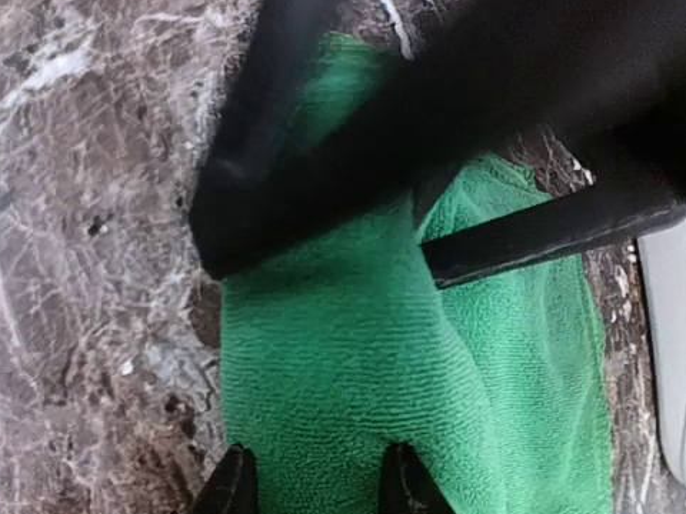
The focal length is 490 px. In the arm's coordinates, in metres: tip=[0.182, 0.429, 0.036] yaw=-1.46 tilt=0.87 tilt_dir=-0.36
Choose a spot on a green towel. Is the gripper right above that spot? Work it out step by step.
Green towel: pixel (350, 359)
Going straight down, the gripper lands at: (318, 464)
Error right in the image ≈ -0.001 m
Error up in the image ≈ 0.022 m
Image right, in the arm's axes = (cos(yaw), sin(yaw)) = (cos(-1.46), sin(-1.46)) = (0.111, -0.994)
Image up, in the arm's axes = (-sin(yaw), cos(yaw)) = (0.994, 0.111)
Move = error right × image right + error up × image up = -0.001 × (0.111, -0.994) + 0.022 × (0.994, 0.111) = (0.022, 0.003) m
Goal = tip + move = (0.182, 0.429) + (0.022, 0.003) = (0.204, 0.432) m
Length of the move = √(0.022² + 0.003²) = 0.022 m
Lined up (within 0.02 m)? 0.022 ≥ 0.02, so no
